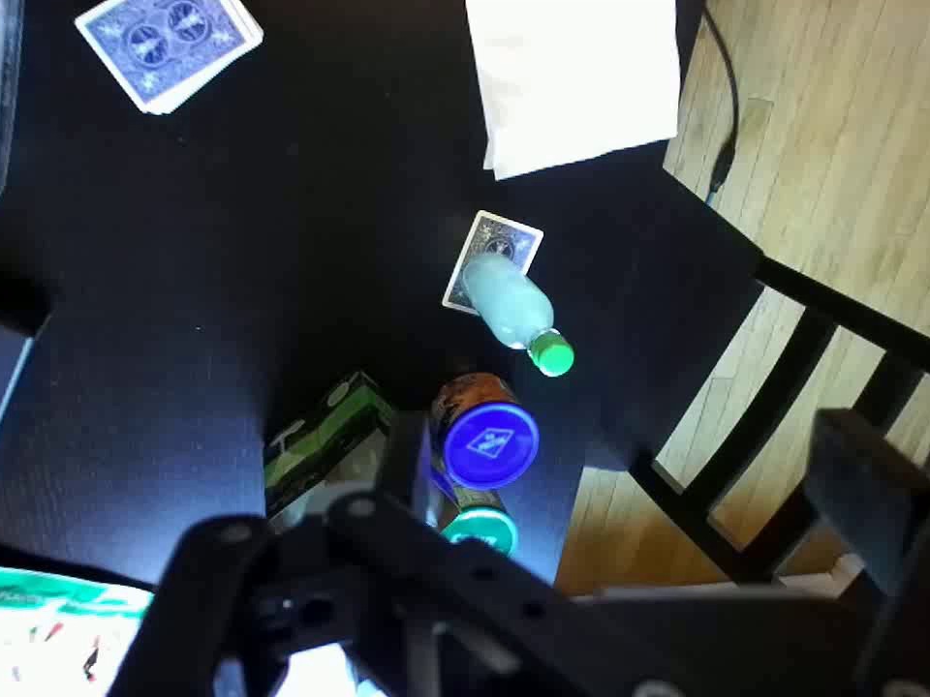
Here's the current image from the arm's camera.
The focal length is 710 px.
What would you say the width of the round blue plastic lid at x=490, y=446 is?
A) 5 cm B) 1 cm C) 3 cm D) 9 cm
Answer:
D)
